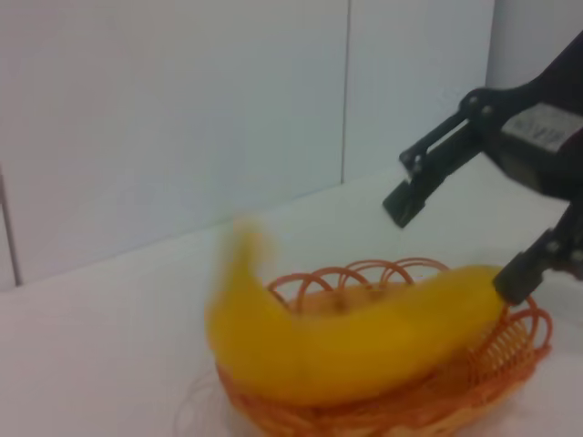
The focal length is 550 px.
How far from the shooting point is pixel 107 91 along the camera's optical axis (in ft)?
1.401

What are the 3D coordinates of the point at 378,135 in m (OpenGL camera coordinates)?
(0.120, 0.111, -0.715)

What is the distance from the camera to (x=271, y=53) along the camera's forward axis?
0.539m

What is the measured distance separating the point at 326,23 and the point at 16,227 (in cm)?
36.6

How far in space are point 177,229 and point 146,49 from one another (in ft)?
0.534

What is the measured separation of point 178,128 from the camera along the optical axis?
48.5 cm

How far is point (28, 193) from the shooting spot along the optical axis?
1.333 feet

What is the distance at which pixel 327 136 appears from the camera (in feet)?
2.099

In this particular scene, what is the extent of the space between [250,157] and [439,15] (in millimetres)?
367

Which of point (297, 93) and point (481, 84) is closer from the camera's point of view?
point (297, 93)

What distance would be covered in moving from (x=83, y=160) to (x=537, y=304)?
1.155ft

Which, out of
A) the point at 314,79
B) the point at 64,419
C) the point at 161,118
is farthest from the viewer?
the point at 314,79

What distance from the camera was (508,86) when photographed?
0.890 m

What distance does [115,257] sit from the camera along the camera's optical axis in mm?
476

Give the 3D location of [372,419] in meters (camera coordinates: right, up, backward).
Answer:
(0.034, -0.077, -0.217)

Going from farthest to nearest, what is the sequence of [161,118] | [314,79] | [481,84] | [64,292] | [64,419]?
[481,84]
[314,79]
[161,118]
[64,292]
[64,419]

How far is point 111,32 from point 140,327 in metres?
0.219

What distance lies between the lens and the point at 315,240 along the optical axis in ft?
1.681

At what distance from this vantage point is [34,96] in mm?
389

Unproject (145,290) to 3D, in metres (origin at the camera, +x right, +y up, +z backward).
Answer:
(-0.105, -0.052, -0.418)

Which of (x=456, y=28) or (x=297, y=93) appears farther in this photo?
(x=456, y=28)

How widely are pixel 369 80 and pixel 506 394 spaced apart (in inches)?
19.15

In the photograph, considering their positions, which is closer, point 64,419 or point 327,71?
point 64,419
